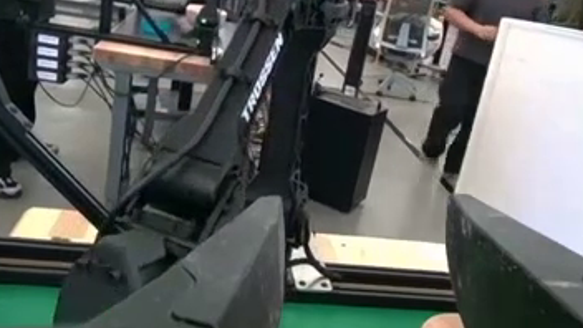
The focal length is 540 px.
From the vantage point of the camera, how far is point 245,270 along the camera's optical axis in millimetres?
74

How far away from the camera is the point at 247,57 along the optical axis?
0.471 metres

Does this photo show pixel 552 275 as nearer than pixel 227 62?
Yes

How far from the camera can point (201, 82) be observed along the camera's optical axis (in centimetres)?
194.0

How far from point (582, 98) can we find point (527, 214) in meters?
0.120

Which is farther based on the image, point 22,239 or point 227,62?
point 22,239

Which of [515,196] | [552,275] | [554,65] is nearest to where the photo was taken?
[552,275]

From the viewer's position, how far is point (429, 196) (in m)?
3.352

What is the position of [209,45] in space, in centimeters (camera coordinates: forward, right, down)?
(202.8, -30.9, -45.1)

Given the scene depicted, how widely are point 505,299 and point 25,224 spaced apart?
81.5cm

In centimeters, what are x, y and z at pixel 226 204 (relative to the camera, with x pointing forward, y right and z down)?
(42.3, -5.0, 3.1)

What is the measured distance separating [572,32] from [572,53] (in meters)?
0.019

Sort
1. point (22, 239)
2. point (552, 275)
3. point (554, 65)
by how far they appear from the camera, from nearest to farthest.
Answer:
point (552, 275) → point (554, 65) → point (22, 239)

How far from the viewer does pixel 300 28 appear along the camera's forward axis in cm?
52.7

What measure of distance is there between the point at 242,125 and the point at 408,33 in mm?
4886

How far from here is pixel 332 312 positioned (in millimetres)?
714

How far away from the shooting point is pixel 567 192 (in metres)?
0.495

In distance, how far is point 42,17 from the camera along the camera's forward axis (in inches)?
74.38

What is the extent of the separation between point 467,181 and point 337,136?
2.299 m

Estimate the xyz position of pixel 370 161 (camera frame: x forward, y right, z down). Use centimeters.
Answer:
(292.9, 43.2, -1.7)

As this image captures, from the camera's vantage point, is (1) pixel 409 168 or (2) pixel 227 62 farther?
(1) pixel 409 168

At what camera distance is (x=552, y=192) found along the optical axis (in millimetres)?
497

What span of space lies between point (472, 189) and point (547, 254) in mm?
498
